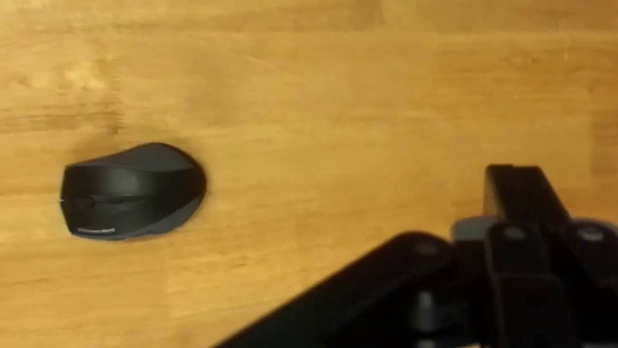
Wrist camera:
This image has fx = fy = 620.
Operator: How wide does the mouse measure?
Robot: Around 6.5 cm across.
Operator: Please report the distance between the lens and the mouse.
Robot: I'd say 45.4 cm.
